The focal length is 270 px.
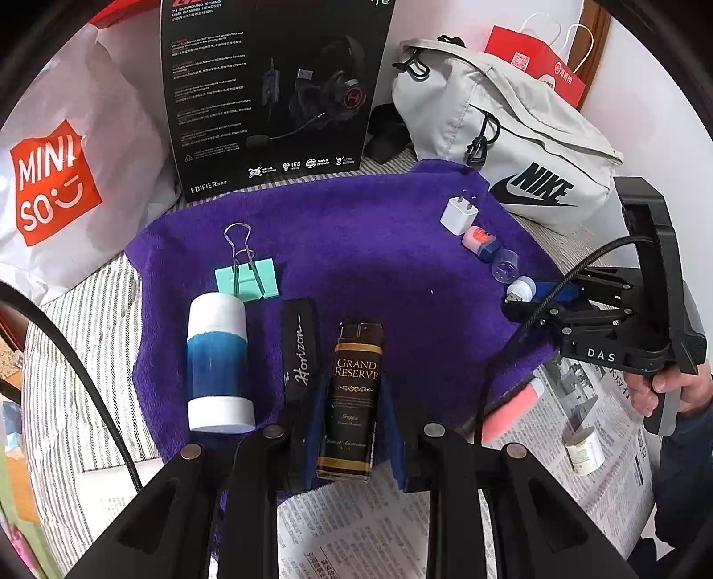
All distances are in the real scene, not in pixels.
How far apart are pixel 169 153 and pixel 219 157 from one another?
0.06m

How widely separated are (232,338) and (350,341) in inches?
2.45

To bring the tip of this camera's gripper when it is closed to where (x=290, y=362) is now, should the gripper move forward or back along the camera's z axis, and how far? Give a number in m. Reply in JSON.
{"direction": "forward", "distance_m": 0.021}

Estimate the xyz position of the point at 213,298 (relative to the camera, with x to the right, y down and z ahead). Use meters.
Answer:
(-0.078, -0.007, 0.140)

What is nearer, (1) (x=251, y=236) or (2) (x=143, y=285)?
(2) (x=143, y=285)

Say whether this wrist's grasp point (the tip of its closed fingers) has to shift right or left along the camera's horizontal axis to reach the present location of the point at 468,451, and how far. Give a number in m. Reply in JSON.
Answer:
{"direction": "right", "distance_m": 0.033}

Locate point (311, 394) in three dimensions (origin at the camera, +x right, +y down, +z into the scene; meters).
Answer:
(-0.016, 0.032, 0.101)

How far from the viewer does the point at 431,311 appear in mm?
198

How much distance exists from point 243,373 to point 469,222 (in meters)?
0.24

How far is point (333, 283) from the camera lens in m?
0.20

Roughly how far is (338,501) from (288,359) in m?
0.09

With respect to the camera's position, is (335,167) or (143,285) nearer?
(143,285)

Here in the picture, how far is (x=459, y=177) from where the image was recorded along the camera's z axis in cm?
26.7

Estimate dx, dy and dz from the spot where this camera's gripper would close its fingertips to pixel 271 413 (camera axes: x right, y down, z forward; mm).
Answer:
(-45, 24, 12)

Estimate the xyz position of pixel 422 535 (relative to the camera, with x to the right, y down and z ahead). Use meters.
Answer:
(0.041, 0.132, 0.116)

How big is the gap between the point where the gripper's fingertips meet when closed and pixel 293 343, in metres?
0.05

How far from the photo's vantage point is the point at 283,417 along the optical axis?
87 mm

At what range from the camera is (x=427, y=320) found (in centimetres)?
19.3

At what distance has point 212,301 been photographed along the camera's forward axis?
0.453ft

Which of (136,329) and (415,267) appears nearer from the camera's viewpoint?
(136,329)

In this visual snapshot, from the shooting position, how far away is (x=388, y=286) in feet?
0.67

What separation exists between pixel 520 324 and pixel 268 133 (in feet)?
0.97

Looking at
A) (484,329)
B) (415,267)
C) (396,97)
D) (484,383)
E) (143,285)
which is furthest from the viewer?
(396,97)

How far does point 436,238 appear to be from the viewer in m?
0.25

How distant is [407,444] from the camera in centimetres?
7.4

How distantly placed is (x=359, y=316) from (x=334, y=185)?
12.0 centimetres

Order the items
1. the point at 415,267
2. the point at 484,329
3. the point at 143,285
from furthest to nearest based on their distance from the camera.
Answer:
the point at 415,267 > the point at 484,329 > the point at 143,285
